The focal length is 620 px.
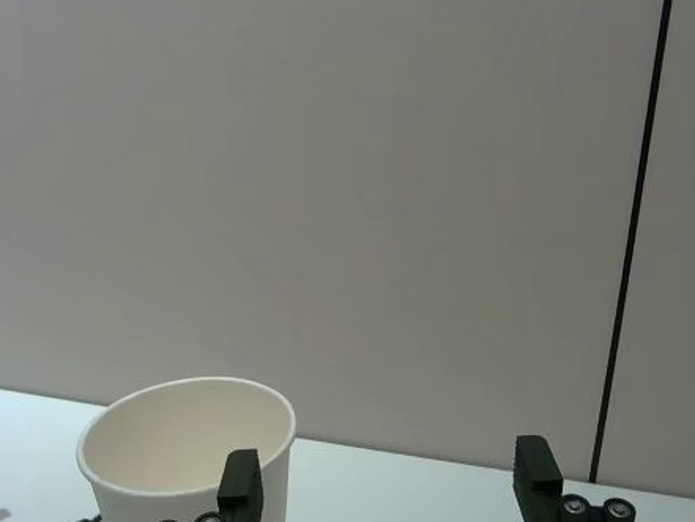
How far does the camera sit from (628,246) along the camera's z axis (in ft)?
1.130

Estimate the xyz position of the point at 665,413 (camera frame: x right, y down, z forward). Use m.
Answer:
(0.195, 0.094, 0.367)

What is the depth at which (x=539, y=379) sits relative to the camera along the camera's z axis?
0.386 meters

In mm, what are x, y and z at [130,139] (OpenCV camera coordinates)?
(-145, -81, 422)

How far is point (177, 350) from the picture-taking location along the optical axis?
469mm

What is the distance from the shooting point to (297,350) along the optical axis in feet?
1.429

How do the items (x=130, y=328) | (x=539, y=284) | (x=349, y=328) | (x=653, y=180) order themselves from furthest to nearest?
(x=130, y=328)
(x=349, y=328)
(x=539, y=284)
(x=653, y=180)

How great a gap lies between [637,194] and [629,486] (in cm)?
19.2

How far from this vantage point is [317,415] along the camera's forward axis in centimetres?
44.9

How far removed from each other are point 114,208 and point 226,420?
21.0 cm

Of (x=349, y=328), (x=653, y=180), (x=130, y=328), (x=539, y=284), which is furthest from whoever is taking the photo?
(x=130, y=328)

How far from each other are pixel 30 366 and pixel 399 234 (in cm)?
34.0

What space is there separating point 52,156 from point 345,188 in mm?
217

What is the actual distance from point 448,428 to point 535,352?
8.3 centimetres

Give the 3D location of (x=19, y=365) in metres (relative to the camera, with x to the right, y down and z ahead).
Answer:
(-0.272, 0.087, 0.522)

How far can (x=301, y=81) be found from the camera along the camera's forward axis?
37.3 cm

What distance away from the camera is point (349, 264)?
0.401 metres

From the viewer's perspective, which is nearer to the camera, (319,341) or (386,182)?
(386,182)

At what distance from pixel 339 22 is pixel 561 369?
9.70 inches

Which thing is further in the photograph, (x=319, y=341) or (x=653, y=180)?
(x=319, y=341)

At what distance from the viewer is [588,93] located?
32.6cm

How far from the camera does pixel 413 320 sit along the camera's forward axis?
0.400m

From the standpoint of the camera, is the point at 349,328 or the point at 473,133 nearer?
the point at 473,133
